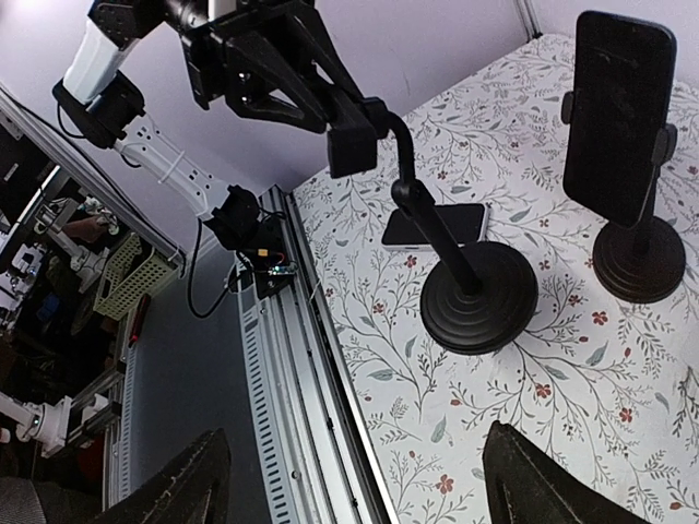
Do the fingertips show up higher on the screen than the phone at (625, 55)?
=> no
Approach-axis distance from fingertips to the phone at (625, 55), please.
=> about 13.7 centimetres
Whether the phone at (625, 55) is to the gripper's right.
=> yes
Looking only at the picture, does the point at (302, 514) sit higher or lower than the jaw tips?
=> lower
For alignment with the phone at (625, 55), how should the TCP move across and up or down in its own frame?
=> 16.8 centimetres right, then 13.3 centimetres up
